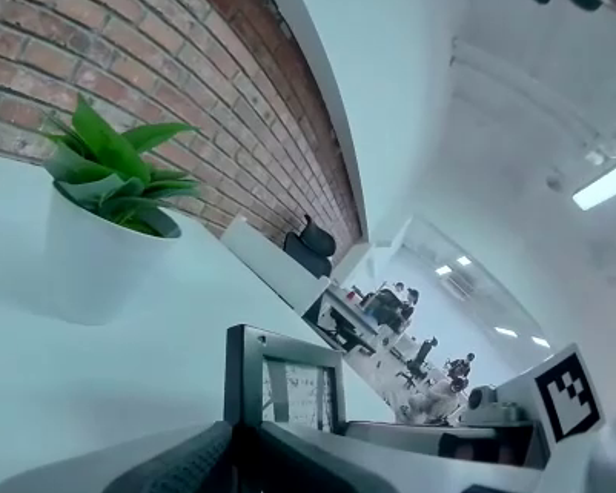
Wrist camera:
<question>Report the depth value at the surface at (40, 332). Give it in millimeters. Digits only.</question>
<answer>87</answer>
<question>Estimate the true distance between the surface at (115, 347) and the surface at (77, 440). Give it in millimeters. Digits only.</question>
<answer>85</answer>
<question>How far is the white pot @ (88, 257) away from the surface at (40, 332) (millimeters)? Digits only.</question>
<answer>75</answer>
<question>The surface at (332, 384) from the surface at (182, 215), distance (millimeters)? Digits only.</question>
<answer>707</answer>
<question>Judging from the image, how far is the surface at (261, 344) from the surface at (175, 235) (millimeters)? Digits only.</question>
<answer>132</answer>
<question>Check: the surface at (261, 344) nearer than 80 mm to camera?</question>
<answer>Nope.</answer>
